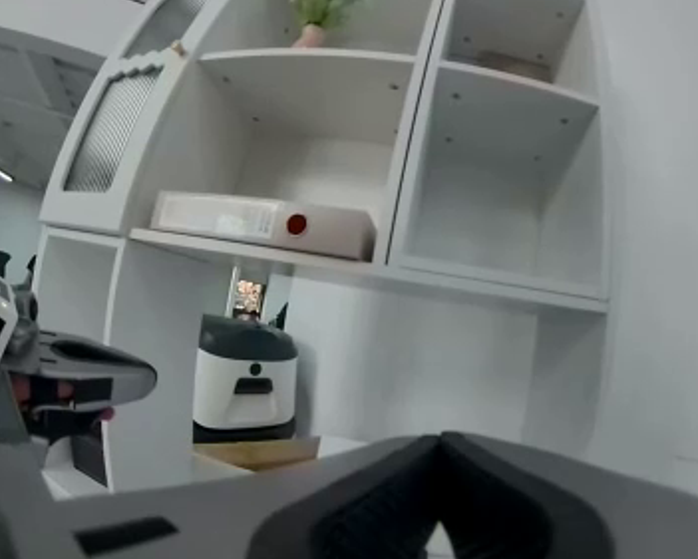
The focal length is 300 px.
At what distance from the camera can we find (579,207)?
0.36 meters

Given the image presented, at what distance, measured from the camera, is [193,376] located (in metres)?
0.63

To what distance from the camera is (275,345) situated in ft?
4.44

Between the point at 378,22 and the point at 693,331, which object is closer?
the point at 693,331

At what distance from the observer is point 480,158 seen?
0.56m

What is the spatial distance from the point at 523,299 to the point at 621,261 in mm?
149

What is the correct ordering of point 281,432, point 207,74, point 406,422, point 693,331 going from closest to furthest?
point 693,331, point 207,74, point 406,422, point 281,432

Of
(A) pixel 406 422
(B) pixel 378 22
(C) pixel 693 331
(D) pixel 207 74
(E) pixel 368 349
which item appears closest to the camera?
(C) pixel 693 331

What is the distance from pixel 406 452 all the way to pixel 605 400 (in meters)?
0.34

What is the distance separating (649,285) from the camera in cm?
32.8

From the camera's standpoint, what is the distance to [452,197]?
0.58 metres

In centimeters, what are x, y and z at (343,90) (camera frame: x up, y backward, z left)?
(32.4, -48.2, 2.6)

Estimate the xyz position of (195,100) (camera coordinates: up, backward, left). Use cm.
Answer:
(31.1, -50.0, 29.0)

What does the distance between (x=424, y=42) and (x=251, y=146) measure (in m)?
0.46

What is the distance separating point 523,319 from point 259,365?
1.06m

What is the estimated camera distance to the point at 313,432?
142.5 centimetres

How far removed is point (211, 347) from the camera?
120.4 centimetres

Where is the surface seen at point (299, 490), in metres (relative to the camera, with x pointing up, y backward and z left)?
(-0.052, -0.069, 0.015)

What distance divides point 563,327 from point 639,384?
0.544ft

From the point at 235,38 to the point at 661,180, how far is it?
86.5cm

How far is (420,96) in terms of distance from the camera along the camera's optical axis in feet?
1.22

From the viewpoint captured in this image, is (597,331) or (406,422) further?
(406,422)

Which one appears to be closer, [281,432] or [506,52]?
[506,52]
